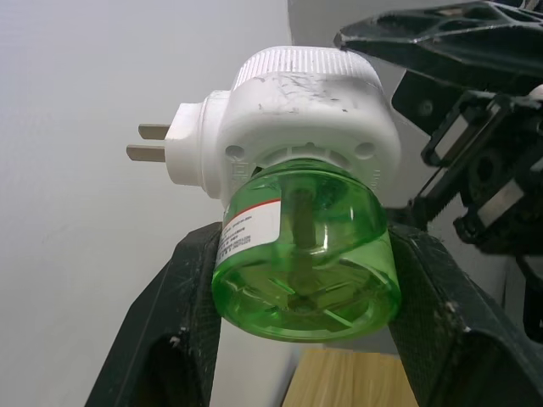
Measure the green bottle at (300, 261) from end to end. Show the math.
Actual span ≈ 4.4 cm
Endpoints: (282, 162), (315, 342)
Apparent span = sqrt((315 - 282)^2 + (342 - 162)^2) = 183 px
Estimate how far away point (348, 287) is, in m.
0.069
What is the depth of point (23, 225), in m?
0.164
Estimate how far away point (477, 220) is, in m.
0.112
